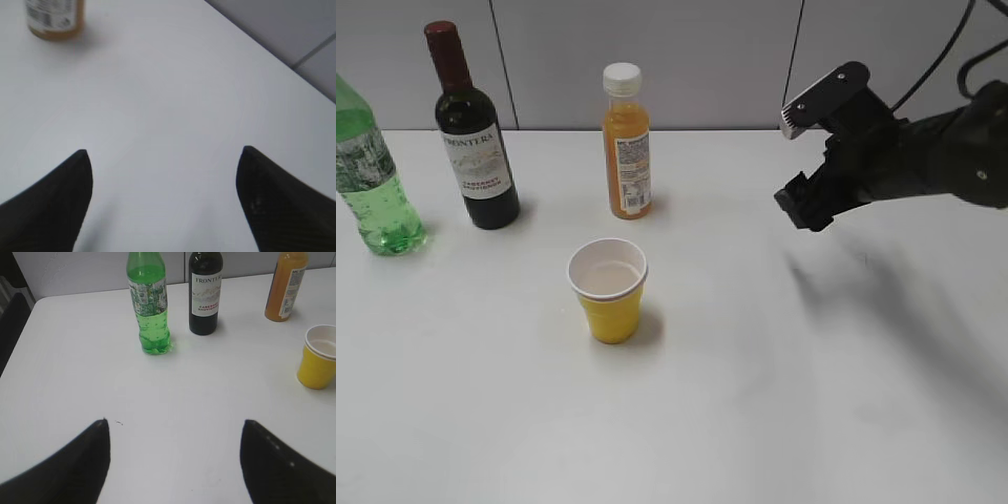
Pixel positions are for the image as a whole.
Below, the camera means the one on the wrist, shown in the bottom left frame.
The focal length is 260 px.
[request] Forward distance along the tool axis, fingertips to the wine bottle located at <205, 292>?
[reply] 379 mm
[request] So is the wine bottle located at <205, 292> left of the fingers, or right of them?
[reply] right
